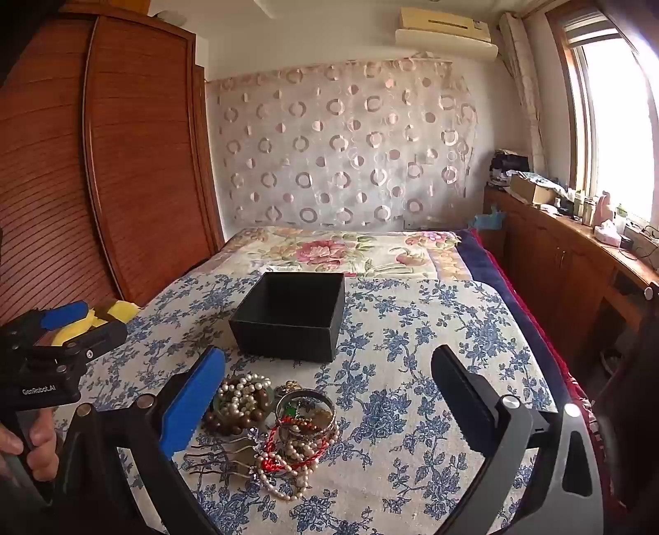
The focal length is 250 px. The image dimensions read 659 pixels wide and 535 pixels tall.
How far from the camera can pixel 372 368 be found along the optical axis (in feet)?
0.937

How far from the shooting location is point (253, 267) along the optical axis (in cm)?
119.2

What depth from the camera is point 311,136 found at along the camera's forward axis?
1.902 metres

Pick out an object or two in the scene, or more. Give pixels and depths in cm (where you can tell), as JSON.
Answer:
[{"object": "hair comb", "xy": [223, 452], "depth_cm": 19.0}, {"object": "wooden counter", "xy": [576, 255]}, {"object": "flowered bedspread", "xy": [341, 251], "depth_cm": 131.4}]

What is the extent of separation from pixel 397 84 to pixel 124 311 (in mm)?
2272

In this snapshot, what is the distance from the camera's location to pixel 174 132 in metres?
0.964

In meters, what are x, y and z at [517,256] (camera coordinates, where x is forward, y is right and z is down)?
(1.396, 1.315, -0.148)

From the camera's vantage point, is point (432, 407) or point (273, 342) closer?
point (432, 407)

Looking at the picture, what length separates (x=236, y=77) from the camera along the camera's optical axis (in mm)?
1672

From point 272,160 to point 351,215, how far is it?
0.874 metres

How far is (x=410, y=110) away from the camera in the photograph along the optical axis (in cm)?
166.3

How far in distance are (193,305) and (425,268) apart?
0.956 meters

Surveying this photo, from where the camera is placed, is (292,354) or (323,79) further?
(323,79)

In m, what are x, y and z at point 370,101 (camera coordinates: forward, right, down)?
(1.688, 0.349, -1.437)

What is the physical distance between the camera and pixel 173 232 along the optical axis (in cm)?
109.5

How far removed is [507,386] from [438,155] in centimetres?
206.5

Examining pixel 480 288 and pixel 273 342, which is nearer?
pixel 273 342

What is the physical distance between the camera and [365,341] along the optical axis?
328 mm
